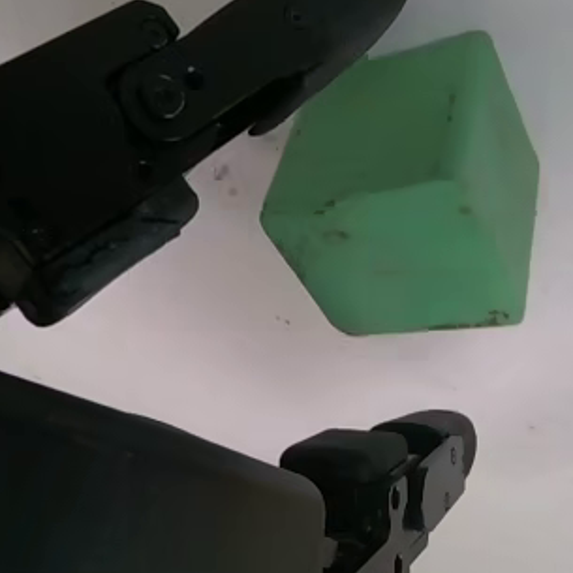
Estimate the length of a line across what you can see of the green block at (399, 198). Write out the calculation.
Actual span ≈ 6.4 cm
Edge pixels: (390, 57), (409, 329)
Span in the image = sqrt((409 - 390)^2 + (329 - 57)^2) = 273 px
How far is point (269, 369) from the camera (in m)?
0.315
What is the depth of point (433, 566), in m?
0.445
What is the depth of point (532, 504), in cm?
34.6
